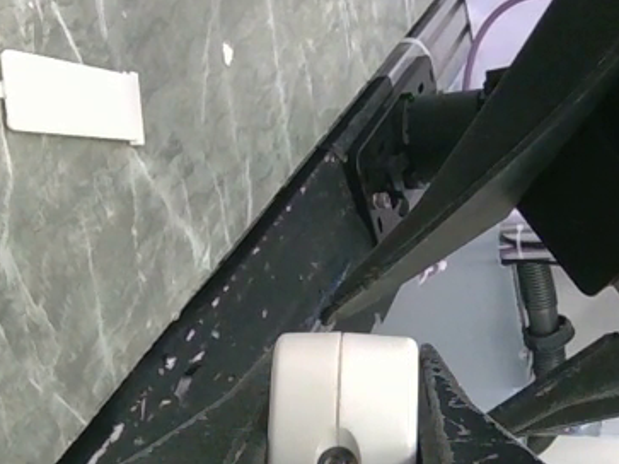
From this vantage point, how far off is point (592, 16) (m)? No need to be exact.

0.16 m.

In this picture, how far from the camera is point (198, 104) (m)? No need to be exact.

0.32 m.

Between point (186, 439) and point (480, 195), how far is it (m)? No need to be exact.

0.12 m.

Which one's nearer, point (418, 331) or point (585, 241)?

Point (585, 241).

